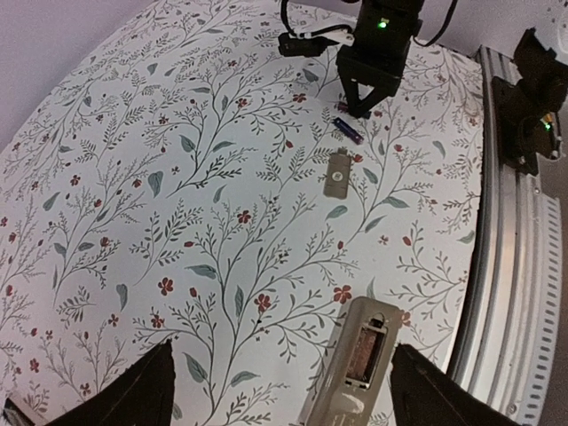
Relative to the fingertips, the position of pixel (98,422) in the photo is lower.
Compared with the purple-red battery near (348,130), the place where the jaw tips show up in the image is lower.
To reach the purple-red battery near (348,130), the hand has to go right.
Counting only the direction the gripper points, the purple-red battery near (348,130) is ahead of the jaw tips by 0.285 m.
